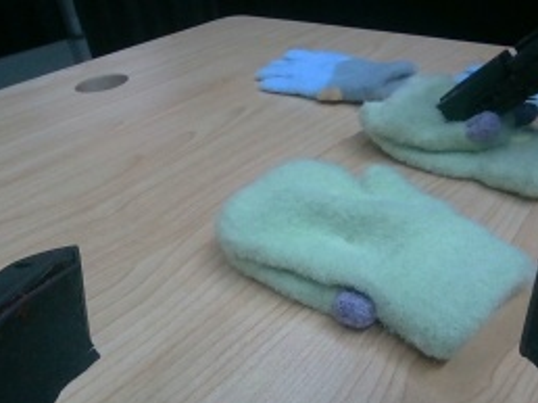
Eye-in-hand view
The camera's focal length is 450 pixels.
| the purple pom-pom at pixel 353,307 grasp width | 15 mm |
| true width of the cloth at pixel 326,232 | 108 mm |
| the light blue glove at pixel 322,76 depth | 350 mm |
